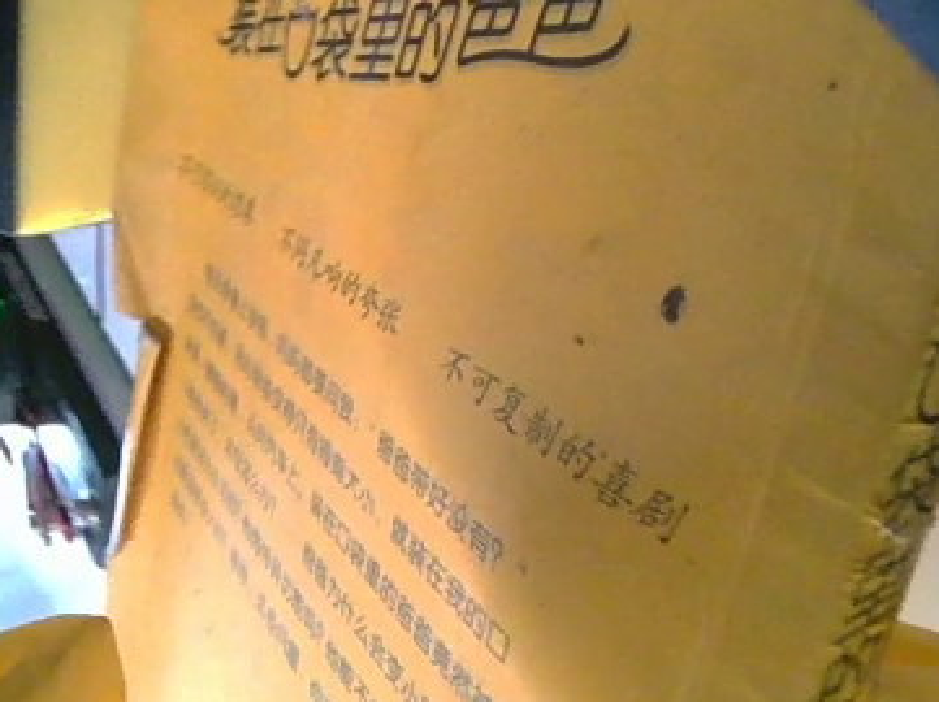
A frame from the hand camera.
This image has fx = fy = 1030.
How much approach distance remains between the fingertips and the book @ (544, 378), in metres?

0.010 metres

